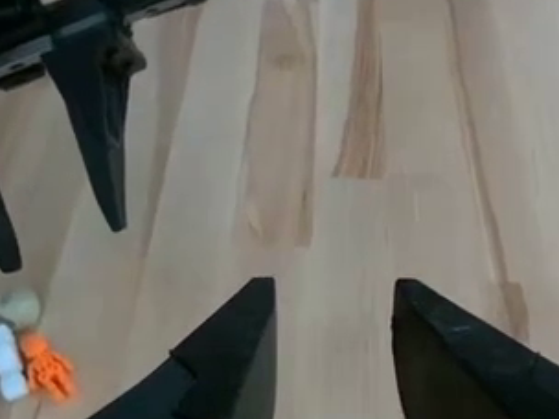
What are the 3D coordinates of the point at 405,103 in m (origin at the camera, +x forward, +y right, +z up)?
(0.387, 0.082, 0.068)

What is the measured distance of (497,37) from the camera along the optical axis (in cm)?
42.6

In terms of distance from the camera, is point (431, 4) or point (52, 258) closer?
point (52, 258)

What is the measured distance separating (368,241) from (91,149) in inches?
6.12

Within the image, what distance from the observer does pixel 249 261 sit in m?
0.317

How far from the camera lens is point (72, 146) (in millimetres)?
364

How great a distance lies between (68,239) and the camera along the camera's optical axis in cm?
32.5

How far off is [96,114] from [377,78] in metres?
0.220

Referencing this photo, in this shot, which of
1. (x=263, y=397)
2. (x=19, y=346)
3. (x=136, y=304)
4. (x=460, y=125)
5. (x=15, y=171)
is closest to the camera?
(x=263, y=397)

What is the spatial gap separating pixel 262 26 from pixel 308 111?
9.0 cm

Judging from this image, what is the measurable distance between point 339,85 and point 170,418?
35.6 centimetres

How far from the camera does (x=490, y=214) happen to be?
335 millimetres

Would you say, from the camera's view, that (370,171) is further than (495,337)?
Yes

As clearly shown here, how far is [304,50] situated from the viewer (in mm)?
417

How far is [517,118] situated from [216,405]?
36.3 centimetres

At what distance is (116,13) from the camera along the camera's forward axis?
0.231 meters

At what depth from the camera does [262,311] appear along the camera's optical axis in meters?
0.090

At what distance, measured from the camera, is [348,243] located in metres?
0.324

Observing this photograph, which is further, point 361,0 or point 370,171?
point 361,0

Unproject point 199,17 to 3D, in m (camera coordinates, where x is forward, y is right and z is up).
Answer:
(0.439, -0.058, 0.140)

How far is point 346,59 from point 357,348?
210 millimetres

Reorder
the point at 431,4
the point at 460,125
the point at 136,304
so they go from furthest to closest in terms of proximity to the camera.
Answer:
1. the point at 431,4
2. the point at 460,125
3. the point at 136,304

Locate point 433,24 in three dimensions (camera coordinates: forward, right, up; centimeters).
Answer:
(43.4, 11.2, 13.5)
